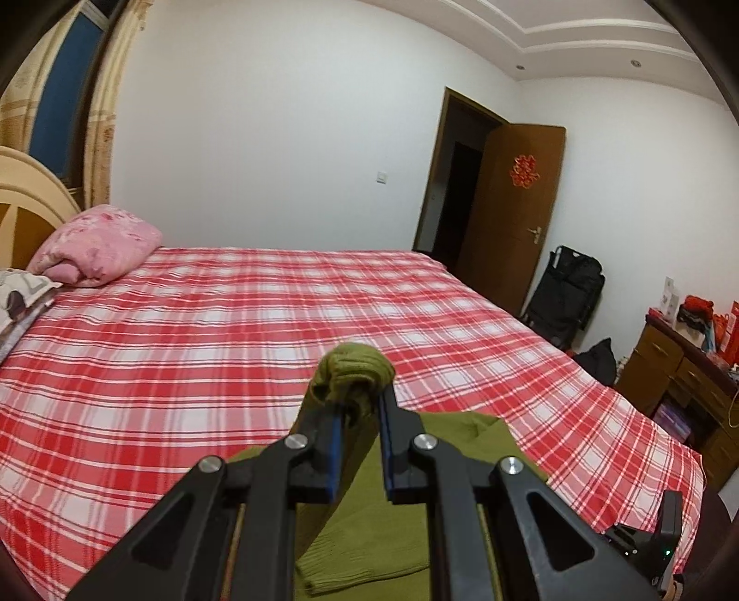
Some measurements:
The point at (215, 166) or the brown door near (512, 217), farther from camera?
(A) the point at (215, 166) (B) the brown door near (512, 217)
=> B
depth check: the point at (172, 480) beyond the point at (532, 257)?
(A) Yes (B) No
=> B
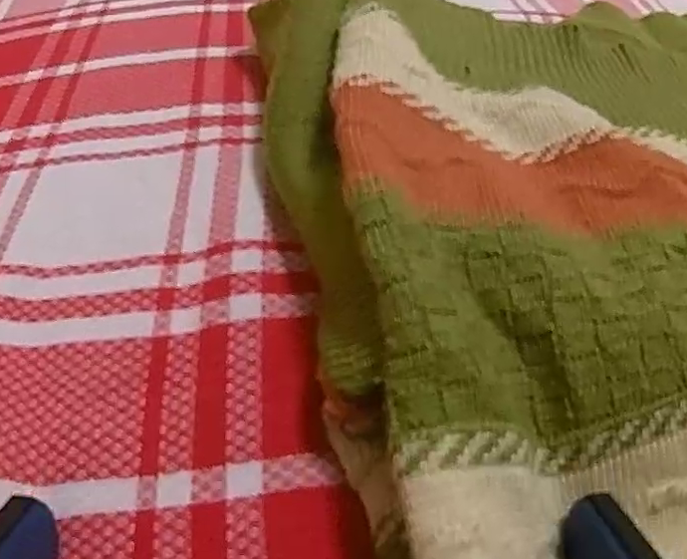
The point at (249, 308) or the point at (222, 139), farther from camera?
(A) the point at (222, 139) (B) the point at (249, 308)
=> A
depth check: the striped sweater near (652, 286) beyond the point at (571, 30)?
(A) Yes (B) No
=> B
